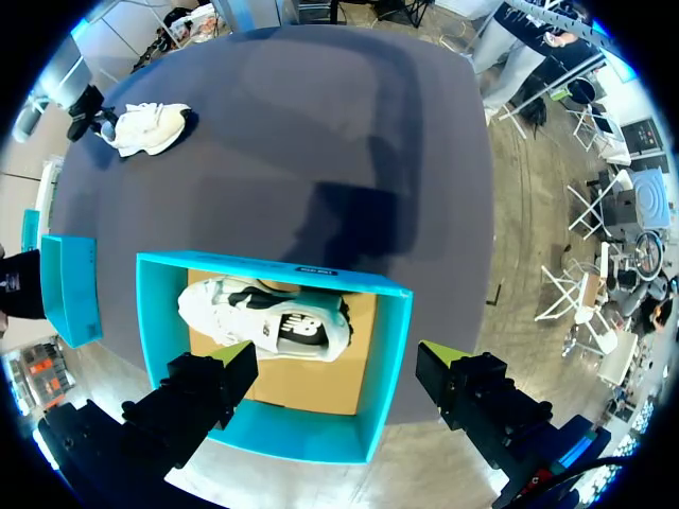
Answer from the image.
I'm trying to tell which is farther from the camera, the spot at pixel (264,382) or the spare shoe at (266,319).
The spot at pixel (264,382)

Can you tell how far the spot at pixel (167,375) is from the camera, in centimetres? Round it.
28 centimetres

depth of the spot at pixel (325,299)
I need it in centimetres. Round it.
34 centimetres

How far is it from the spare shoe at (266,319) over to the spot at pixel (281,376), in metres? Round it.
0.18 metres

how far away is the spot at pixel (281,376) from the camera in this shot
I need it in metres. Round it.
0.37 metres

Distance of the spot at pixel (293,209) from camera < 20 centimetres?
No

